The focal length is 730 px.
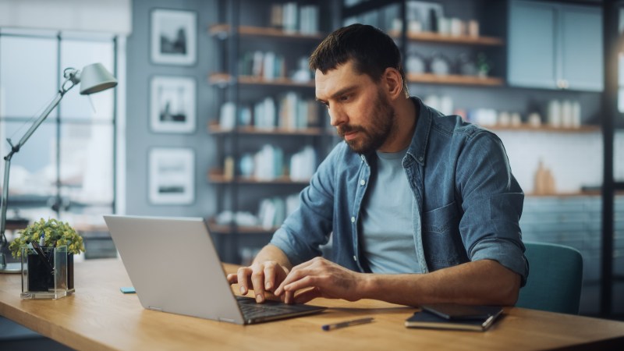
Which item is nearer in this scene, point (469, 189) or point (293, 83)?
point (469, 189)

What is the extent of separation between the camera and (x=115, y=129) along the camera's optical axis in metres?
6.59

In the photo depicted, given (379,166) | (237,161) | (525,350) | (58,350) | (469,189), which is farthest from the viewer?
(237,161)

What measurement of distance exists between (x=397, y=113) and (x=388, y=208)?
0.28 metres

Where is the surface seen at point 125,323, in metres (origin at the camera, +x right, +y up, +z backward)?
(-0.38, -0.30, -1.50)

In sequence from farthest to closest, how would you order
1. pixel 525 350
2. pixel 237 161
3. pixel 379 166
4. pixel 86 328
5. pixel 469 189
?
pixel 237 161, pixel 379 166, pixel 469 189, pixel 86 328, pixel 525 350

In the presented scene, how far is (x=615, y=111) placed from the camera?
203 inches

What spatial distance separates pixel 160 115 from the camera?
648cm

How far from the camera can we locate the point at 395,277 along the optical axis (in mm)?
1600

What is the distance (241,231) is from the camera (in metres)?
6.27

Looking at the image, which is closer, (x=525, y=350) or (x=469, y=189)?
(x=525, y=350)

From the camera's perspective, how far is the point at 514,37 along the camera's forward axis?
679cm

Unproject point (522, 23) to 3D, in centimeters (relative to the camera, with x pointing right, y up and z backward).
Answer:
(195, 142, -681)

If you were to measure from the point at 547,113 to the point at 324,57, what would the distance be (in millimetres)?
5684

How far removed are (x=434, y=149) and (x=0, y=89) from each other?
17.3ft

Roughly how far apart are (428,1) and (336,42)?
5.06 m

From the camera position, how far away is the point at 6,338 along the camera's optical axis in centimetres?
427

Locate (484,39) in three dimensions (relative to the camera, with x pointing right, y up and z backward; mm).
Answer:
(1592, 1254, -6750)

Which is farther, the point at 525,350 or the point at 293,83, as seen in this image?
the point at 293,83

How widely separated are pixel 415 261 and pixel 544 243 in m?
0.36

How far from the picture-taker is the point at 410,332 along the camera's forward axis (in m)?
1.36

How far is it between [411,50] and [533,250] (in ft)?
16.2

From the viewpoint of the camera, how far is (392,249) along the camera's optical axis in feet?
7.07
